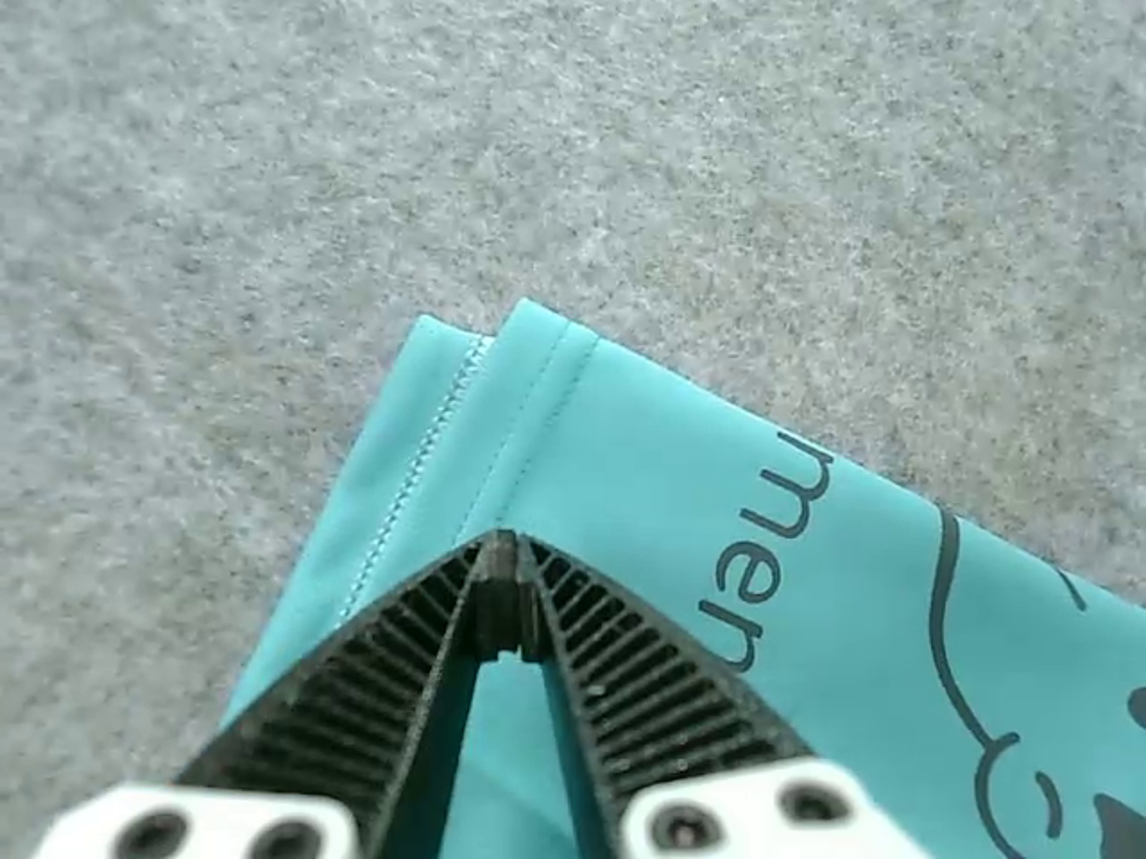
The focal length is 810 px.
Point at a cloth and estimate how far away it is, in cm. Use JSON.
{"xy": [937, 661], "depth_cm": 15.5}
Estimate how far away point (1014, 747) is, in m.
0.154
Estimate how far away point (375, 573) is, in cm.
14.9
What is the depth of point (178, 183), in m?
0.173
